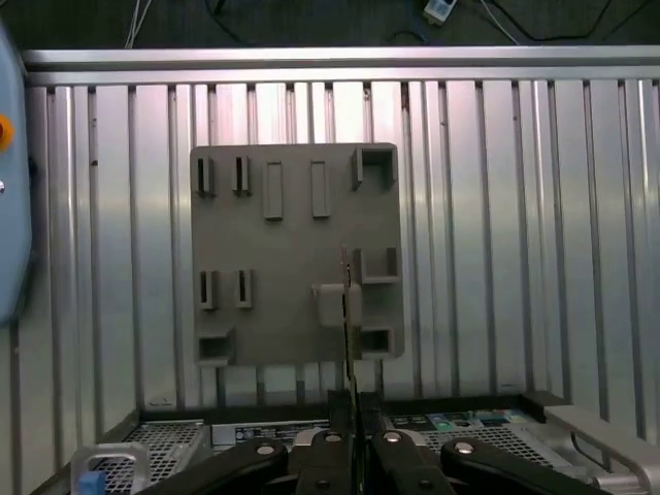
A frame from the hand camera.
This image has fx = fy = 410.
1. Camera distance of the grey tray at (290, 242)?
40.5 centimeters
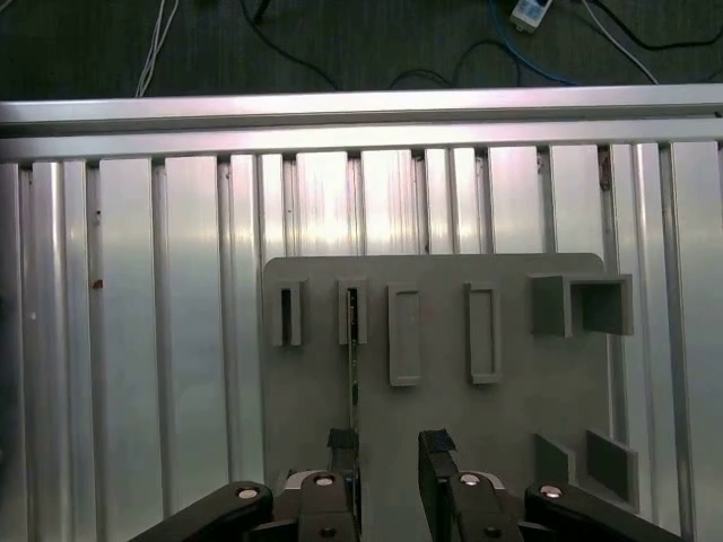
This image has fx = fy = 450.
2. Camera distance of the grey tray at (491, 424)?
26.6 centimeters
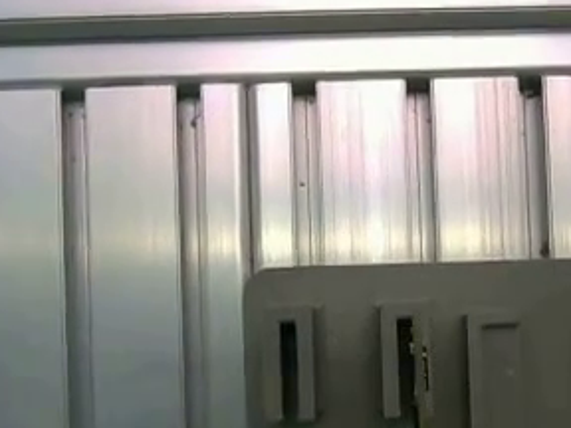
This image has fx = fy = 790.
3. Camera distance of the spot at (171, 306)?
27.6 centimeters
